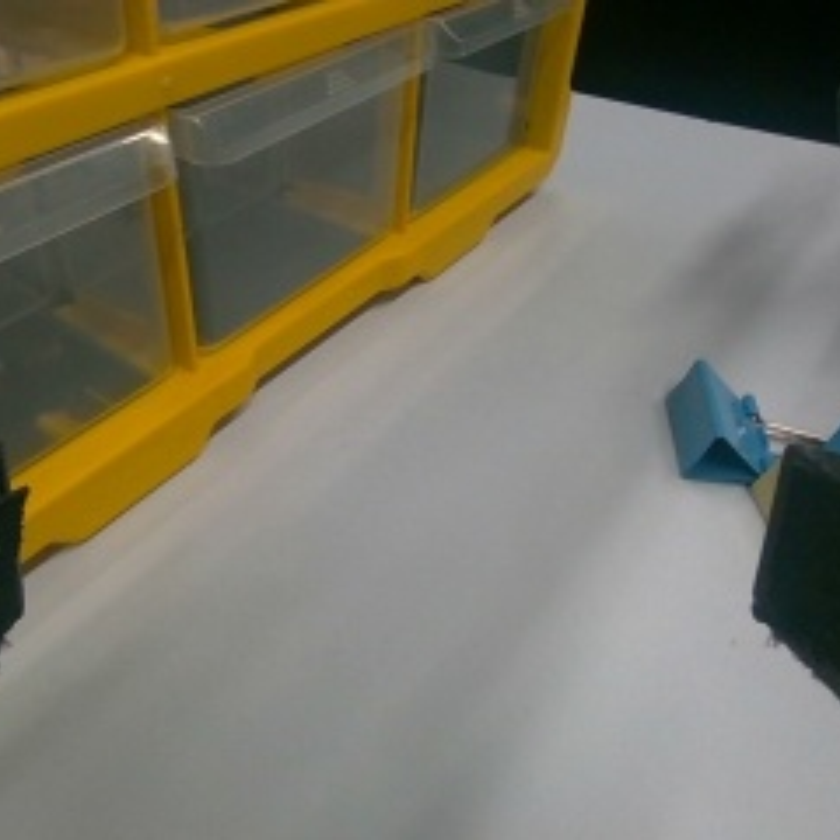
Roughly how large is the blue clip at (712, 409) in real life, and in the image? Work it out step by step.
Physical size ≈ 4.2 cm
Edge pixels: (701, 361), (730, 480)
Apparent size = √((730 − 701)² + (480 − 361)²) = 122 px
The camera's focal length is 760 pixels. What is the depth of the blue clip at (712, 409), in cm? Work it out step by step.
Depth = focal length × physical size ÷ apparent size = 760 × 4.2 ÷ 122 = 26.2 cm
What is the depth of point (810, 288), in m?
0.33
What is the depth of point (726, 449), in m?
0.25
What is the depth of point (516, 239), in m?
0.36
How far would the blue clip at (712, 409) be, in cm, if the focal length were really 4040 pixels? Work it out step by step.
Depth = focal length × physical size ÷ apparent size = 4040 × 4.2 ÷ 122 = 139.1 cm
